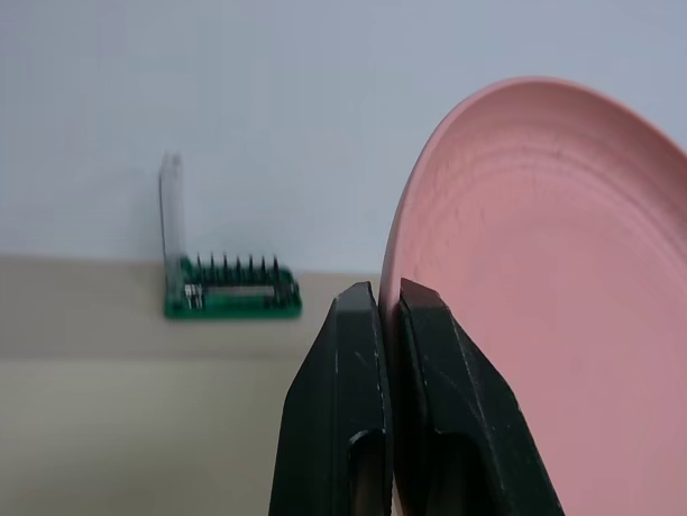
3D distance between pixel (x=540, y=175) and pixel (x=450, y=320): 0.114 m
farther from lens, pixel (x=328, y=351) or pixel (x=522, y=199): Pixel (x=522, y=199)
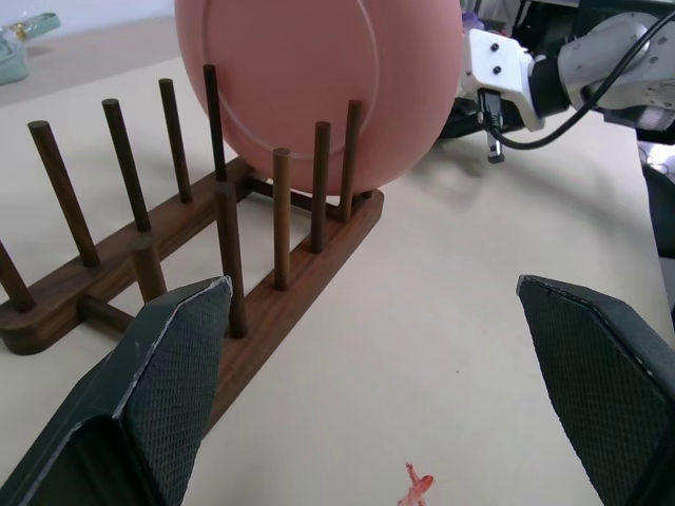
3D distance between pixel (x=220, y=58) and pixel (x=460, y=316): 0.216 m
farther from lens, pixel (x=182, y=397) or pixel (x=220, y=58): Pixel (x=220, y=58)
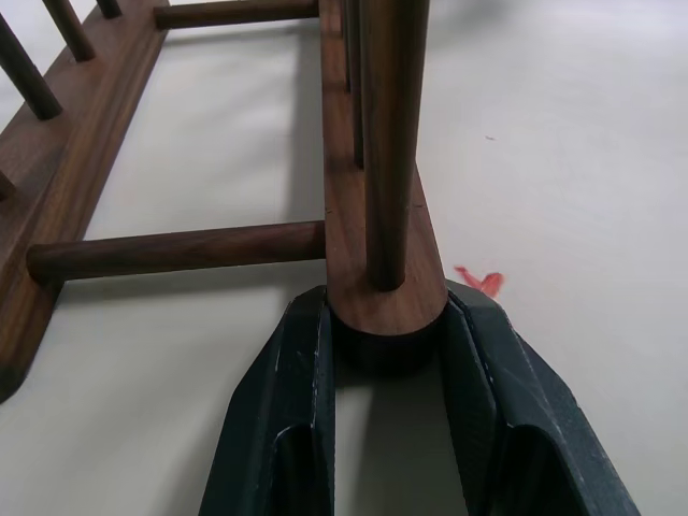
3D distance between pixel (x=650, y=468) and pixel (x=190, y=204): 0.129 m
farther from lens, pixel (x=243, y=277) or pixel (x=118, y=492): Pixel (x=243, y=277)
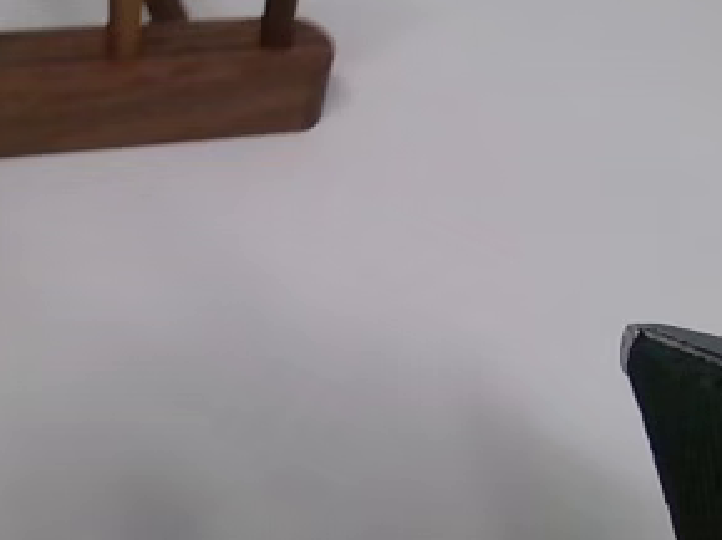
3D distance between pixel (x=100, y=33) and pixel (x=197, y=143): 0.035 m
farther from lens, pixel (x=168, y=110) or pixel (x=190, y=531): Pixel (x=168, y=110)
